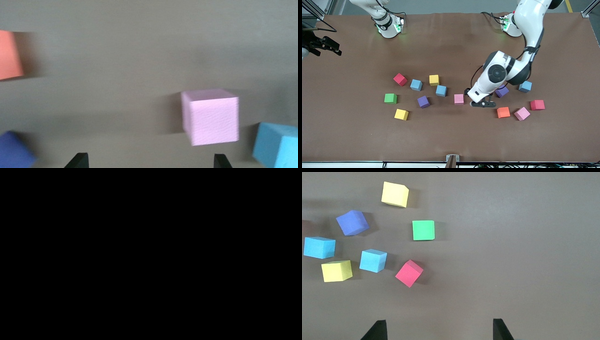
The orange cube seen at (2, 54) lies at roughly twenty-six centimetres from the camera.
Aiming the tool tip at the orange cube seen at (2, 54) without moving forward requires nineteen centimetres left and nine centimetres up.
